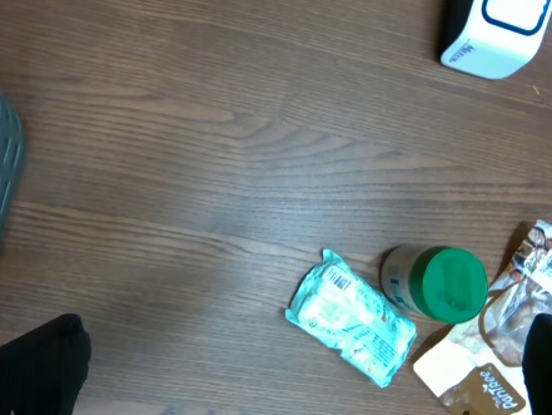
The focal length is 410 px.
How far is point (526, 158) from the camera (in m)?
0.482
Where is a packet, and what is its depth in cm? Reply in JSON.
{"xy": [342, 311], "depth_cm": 39.0}
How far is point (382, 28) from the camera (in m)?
0.460
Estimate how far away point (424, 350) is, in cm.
42.2
